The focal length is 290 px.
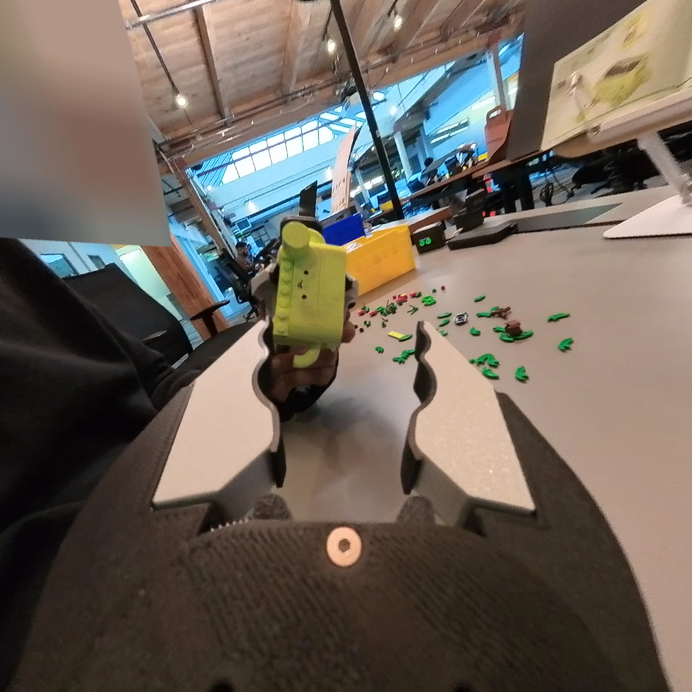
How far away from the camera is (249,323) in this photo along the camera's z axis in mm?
1505

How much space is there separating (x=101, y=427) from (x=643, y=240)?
621 millimetres

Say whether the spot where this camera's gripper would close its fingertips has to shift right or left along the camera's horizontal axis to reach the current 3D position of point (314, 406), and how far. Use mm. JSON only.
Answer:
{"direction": "left", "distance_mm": 36}

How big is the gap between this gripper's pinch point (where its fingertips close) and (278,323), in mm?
42

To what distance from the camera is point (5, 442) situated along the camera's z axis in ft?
0.57

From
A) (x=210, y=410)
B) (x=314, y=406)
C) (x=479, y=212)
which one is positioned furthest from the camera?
(x=479, y=212)

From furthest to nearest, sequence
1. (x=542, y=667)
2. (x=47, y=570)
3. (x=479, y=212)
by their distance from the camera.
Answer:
(x=479, y=212) > (x=47, y=570) > (x=542, y=667)

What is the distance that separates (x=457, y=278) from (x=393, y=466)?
0.40 m

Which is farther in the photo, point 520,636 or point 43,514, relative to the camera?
point 43,514

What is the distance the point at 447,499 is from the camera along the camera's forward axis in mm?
67

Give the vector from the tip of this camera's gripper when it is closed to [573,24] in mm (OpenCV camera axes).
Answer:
(286, -391, 213)

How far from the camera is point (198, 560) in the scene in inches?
1.89

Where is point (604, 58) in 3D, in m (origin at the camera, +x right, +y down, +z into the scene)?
(0.300, -0.334, 0.337)

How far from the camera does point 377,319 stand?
495mm

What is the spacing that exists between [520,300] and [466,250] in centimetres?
35.0

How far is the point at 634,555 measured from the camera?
0.12 metres

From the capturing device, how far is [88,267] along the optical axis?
436.6cm

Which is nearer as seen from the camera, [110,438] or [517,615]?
[517,615]

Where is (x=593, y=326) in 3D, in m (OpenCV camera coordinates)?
(0.220, -0.017, 0.258)

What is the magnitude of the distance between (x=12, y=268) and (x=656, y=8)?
66.1 centimetres

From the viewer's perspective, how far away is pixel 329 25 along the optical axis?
4.39 metres

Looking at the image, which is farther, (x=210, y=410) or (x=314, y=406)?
(x=314, y=406)

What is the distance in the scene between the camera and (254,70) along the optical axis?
4.61 m

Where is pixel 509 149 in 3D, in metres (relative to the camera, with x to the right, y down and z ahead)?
(0.258, -0.311, 0.458)

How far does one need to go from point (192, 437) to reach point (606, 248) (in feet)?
1.69

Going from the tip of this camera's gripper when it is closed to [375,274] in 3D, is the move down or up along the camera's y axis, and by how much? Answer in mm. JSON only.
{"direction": "up", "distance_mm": 149}

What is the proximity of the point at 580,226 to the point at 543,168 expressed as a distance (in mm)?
1765
